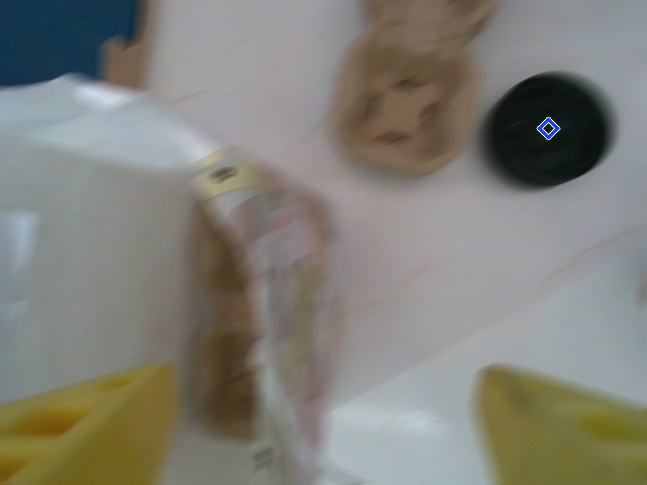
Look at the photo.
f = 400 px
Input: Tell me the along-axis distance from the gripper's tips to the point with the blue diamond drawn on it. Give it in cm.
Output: Still 27.3cm.
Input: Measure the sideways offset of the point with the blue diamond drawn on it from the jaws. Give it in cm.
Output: My estimate is 18.7cm right.
